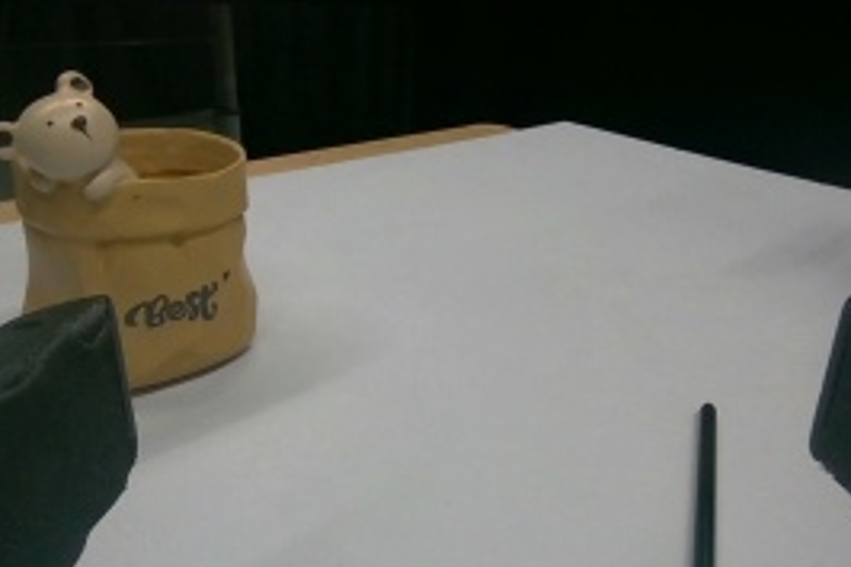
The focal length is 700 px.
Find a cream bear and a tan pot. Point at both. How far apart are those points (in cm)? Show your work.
Cream bear: pixel (62, 139), depth ≈ 19.6 cm
Tan pot: pixel (142, 248), depth ≈ 22.4 cm
Offset across the image ≈ 2.9 cm
Depth offset = 22.4 - 19.6 = 2.8 cm
Straight-line distance = sqrt(offset across the image^2 + depth offset^2) = sqrt(2.9^2 + 2.8^2) = 4.0 cm
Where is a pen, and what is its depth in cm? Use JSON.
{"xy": [702, 562], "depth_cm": 19.1}
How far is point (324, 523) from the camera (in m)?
0.200
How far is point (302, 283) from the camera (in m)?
0.341
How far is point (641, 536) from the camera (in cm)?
20.3
